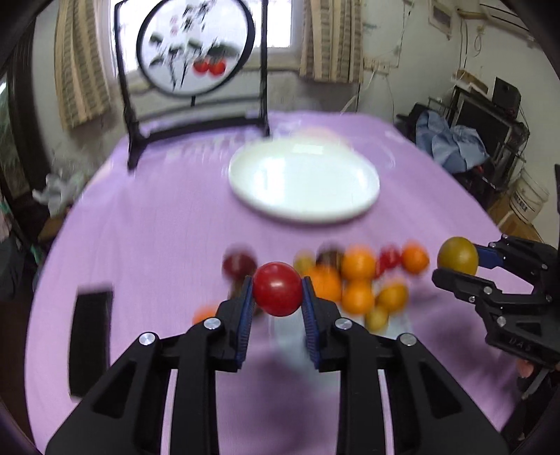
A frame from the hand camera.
The red tomato @ <277, 283>: which way does the black stand @ <139, 141> have to move to get there, right or left?
right

Is the black stand @ <139, 141> positioned on the right or on the left of the white plate @ <298, 179>, as seen in the image?
left

To be at the white plate @ <298, 179>, must the red tomato @ <277, 283> go farther from the camera or closer to it?
farther

